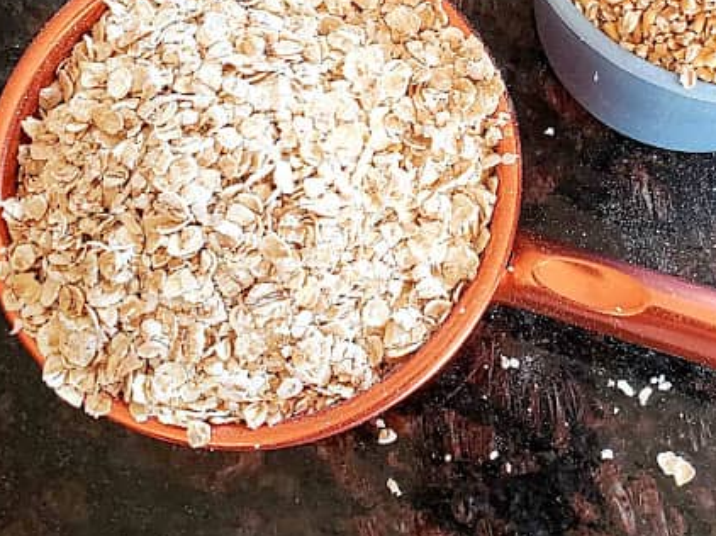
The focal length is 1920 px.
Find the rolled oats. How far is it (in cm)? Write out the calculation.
Location: (251, 187)
Edge pixels: (48, 365), (445, 19)
Size in pixels = sqrt((445 - 48)**2 + (365 - 19)**2) = 527 px
Real size ~ 8.9 cm
Depth = focal length * real size / size in pixels = 1920 * 8.9 / 527 = 32.4 cm
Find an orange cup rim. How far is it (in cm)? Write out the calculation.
Location: (60, 48)
Edge pixels: (39, 38), (457, 348)
Size in pixels = sqrt((457 - 39)**2 + (348 - 38)**2) = 520 px
Real size ~ 9.0 cm
Depth = focal length * real size / size in pixels = 1920 * 9.0 / 520 = 33.2 cm
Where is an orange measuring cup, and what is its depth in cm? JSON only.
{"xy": [501, 260], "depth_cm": 33.3}
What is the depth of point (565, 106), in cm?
38.9
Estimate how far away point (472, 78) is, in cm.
34.0
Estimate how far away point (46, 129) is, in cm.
33.3
